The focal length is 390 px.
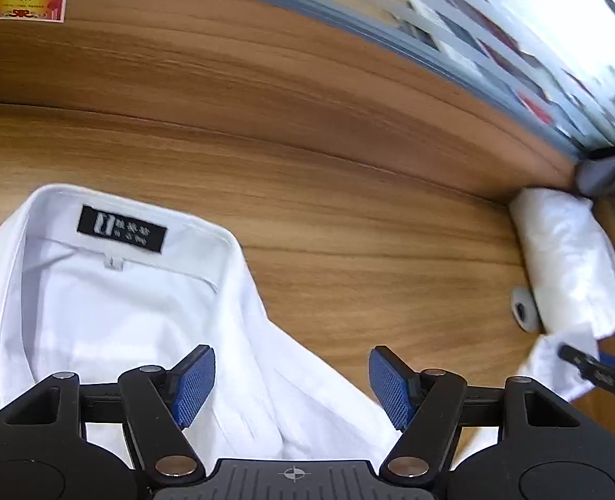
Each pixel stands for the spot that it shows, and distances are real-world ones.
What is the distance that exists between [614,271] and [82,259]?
599 mm

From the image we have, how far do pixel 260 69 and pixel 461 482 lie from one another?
260 millimetres

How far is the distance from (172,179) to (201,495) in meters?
0.249

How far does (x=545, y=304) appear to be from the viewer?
0.434 metres

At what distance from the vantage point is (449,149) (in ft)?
1.212

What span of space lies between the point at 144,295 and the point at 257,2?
189 millimetres

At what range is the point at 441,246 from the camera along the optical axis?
15.30 inches

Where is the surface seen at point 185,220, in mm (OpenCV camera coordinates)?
(-74, -18, 230)

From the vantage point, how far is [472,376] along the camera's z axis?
1.106ft

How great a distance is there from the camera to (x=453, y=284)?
0.374 meters

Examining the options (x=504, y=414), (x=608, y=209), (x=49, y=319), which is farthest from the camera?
(x=608, y=209)

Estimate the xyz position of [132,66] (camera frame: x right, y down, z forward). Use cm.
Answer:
(-11.6, -12.1, 22.1)

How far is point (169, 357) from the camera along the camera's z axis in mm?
210

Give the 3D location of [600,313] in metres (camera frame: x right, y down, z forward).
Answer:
(0.370, 0.080, 0.389)

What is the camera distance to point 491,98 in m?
0.304

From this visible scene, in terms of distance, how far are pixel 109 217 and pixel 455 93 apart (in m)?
0.281

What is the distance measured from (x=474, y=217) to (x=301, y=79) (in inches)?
11.39

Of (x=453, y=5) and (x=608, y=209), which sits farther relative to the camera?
(x=608, y=209)

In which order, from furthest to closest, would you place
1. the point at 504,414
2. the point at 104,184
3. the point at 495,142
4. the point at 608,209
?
the point at 608,209 → the point at 495,142 → the point at 104,184 → the point at 504,414

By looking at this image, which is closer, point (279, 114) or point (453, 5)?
point (453, 5)

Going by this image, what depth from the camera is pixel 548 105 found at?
0.324 metres

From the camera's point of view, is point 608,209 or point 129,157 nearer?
point 129,157

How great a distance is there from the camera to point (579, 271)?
0.414 meters
